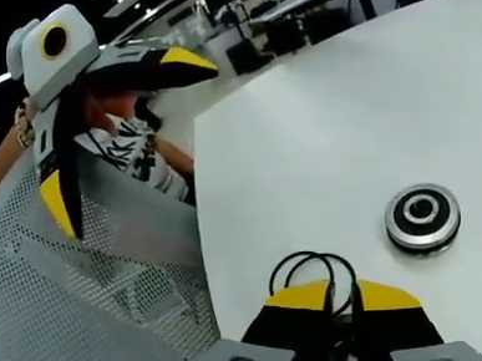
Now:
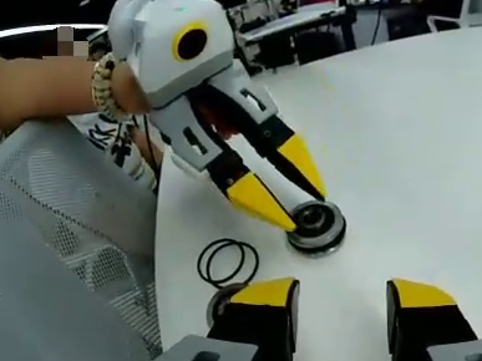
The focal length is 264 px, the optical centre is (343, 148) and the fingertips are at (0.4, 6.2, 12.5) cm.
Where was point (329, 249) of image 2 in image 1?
[442, 248]
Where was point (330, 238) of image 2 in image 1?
[444, 232]
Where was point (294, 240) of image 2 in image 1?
[400, 241]
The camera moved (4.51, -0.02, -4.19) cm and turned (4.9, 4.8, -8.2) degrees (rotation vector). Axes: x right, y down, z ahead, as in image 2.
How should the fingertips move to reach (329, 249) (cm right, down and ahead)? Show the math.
Match in image 1: (442, 248)
Lens distortion: too large to triangulate
Estimated depth: about 17.2 cm
Right of the camera: about -1.0 cm
Down from the camera: about 7.0 cm
Offset = (right, down, depth) - fingertips = (-1.0, 7.0, 17.2) - (0.4, 6.2, 12.5) = (-1.4, 0.8, 4.7) cm
Between the fingers? no
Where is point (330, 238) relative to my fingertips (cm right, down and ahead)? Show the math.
Match in image 1: (444, 232)
Lens distortion: too large to triangulate
Estimated depth: about 16.8 cm
Right of the camera: about -0.9 cm
Down from the camera: about 6.0 cm
Offset = (right, down, depth) - fingertips = (-0.9, 6.0, 16.8) - (0.4, 6.2, 12.5) = (-1.3, -0.2, 4.3) cm
Between the fingers? no
